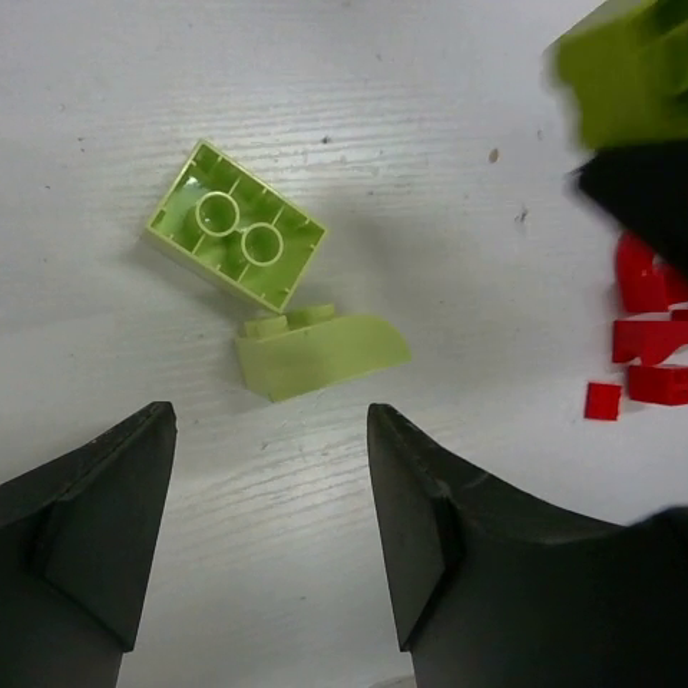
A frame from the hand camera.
In this frame rotated by 180 degrees, is the lime-green lego at (221, 221) to the right or left of the green lego at (651, 72)?
Answer: Right.
Scanning the image like a line of Arabic text, which would you come to first, the green lego at (651, 72) or the lime-green lego at (221, 221)?
Answer: The green lego.
With fake shallow focus locked on the nearest part of the scene, which of the lime-green lego at (221, 221) or the green lego at (651, 72) would look crisper?
Answer: The green lego.
To make the lime-green lego at (221, 221) as far from the camera as the green lego at (651, 72), which way would the lime-green lego at (221, 221) need to move, toward the camera or away from the camera?
Answer: Toward the camera.
